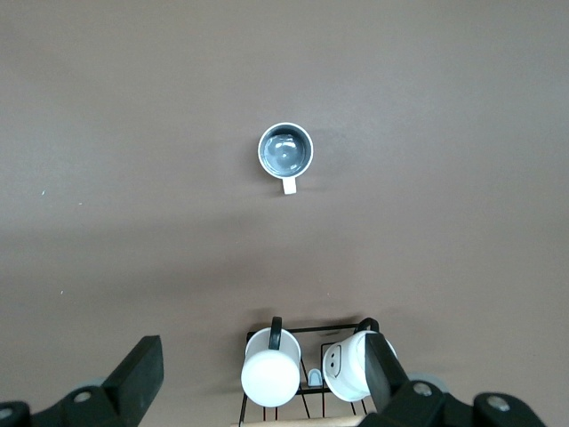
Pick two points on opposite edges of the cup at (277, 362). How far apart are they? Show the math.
Physical span ≈ 8.3 cm
Endpoints: (244, 361), (299, 363)
Span in the image = √((299 − 244)² + (363 − 361)²) = 55 px
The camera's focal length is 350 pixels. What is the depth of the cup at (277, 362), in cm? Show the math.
Depth = focal length × physical span ÷ span in the image = 350 × 8.3 ÷ 55 = 52.8 cm
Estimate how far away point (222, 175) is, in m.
0.612
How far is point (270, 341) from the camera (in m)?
0.521
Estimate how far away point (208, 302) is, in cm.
64.4
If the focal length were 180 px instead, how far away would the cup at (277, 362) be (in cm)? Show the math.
Depth = focal length × physical span ÷ span in the image = 180 × 8.3 ÷ 55 = 27.2 cm
